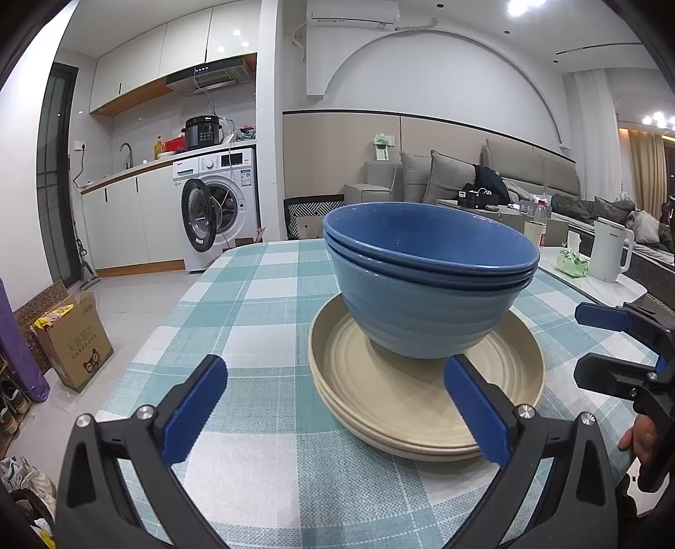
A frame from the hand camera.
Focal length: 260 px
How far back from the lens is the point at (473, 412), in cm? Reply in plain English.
The camera sees the point at (473, 412) at a depth of 8.0 cm.

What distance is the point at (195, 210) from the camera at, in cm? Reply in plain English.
The camera is separated from the point at (195, 210) by 153.2 cm.

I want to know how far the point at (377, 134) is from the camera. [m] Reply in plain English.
The range from the camera to the point at (377, 134) is 1.994 m.

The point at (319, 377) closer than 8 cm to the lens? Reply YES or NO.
NO

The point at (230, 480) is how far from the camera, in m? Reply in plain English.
The point at (230, 480) sits 0.116 m from the camera.

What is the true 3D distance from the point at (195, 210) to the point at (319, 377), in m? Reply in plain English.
The distance of the point at (195, 210) from the point at (319, 377) is about 1.755 m.

